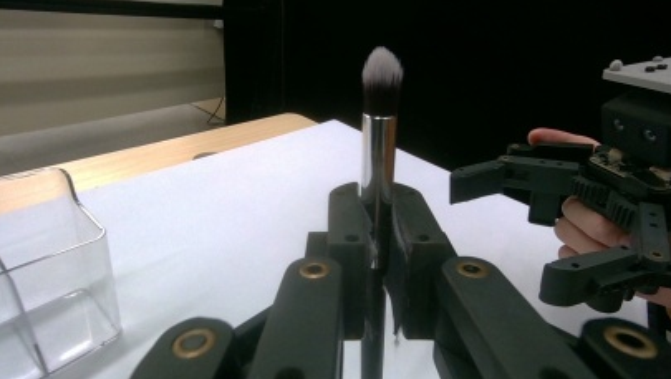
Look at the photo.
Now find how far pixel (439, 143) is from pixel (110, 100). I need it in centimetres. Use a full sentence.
The direct distance between pixel (110, 100) and pixel (439, 143) works out to 127 centimeters.
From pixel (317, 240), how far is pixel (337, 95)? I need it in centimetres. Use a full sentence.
The 3D distance between pixel (317, 240) and pixel (337, 95) comes to 128 centimeters.
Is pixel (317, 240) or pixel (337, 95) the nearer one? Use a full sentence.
Comparing pixel (317, 240) with pixel (337, 95), the nearer to the camera is pixel (317, 240).
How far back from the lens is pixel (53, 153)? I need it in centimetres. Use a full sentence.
Pixel (53, 153) has a depth from the camera of 146 centimeters.
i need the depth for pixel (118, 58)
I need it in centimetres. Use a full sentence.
The depth at pixel (118, 58) is 138 centimeters.
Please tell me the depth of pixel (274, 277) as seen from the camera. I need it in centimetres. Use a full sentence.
Measured from the camera, pixel (274, 277) is 31 centimeters away.
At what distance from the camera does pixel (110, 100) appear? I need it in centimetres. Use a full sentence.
Pixel (110, 100) is at a depth of 143 centimeters.
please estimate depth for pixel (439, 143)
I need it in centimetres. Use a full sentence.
The image puts pixel (439, 143) at a depth of 107 centimeters.
